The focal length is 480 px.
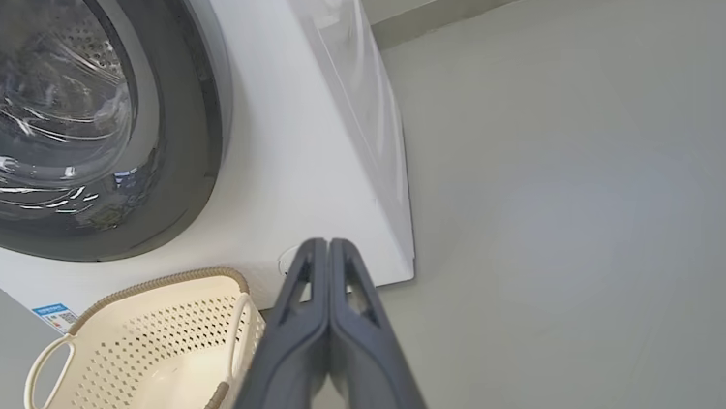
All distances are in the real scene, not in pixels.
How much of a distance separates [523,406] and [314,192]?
29.0cm

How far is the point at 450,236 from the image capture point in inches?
26.32

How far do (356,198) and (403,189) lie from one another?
0.613ft

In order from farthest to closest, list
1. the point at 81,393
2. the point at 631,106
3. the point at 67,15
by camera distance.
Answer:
the point at 631,106 → the point at 81,393 → the point at 67,15

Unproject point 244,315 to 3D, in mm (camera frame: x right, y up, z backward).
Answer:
(-129, -120, -513)

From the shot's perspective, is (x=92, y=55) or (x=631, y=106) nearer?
(x=92, y=55)

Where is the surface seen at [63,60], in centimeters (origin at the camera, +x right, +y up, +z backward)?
(-30.3, 14.5, -44.2)

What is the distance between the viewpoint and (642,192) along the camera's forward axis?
2.002 ft

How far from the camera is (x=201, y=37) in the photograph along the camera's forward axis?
34.7cm

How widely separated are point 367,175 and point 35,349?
73.4 cm

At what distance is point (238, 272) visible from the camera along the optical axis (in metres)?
0.550

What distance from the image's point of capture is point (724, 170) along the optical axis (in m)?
0.593

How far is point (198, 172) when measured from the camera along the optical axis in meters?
0.431

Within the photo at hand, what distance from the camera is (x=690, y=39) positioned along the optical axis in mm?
798

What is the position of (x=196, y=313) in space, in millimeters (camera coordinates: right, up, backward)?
(-224, -147, -631)

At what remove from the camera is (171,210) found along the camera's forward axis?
47.0cm

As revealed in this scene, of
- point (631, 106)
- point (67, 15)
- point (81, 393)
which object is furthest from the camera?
point (631, 106)

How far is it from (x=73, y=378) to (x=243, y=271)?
253mm

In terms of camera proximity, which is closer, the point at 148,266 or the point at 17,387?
the point at 148,266

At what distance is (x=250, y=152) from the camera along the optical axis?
18.72 inches

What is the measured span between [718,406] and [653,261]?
0.521ft

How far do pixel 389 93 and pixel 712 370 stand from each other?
54.7 centimetres

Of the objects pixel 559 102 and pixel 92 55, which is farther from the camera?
pixel 559 102
